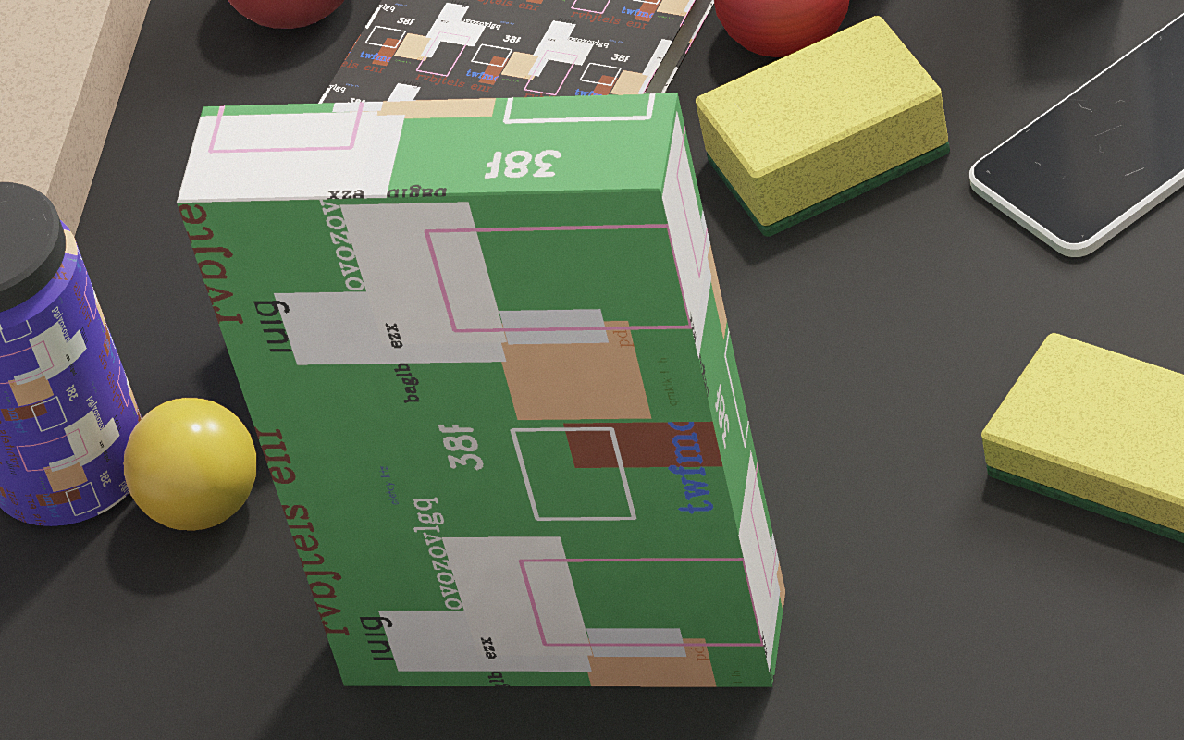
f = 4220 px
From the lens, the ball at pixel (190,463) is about 177cm away.
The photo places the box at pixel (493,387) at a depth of 159cm.
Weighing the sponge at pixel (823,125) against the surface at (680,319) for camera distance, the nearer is the surface at (680,319).
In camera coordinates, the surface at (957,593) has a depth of 172cm.
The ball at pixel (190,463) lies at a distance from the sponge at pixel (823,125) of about 32cm.
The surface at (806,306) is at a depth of 184cm.
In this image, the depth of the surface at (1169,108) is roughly 187cm.
